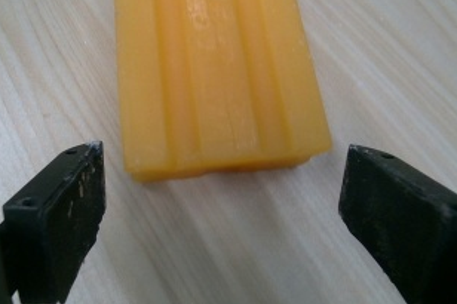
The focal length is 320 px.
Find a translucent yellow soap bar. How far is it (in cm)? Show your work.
Location: (223, 111)
Edge pixels: (118, 71), (307, 52)
Size in the image = sqrt((307 - 118)**2 + (71 - 52)**2) = 190 px
Real size ~ 7.0 cm
Depth = focal length * real size / size in the image = 320 * 7.0 / 190 = 11.8 cm
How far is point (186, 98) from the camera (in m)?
0.11
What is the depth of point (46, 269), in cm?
6.6
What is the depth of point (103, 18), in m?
0.15
